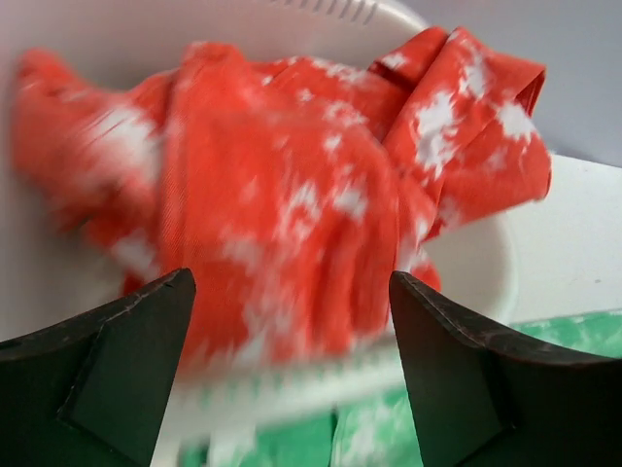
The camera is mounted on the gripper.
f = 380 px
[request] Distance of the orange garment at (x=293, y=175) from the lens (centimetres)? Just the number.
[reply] 21.6
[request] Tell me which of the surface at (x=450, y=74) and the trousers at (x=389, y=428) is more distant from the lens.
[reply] trousers at (x=389, y=428)
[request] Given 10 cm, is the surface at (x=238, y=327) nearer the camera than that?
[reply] No
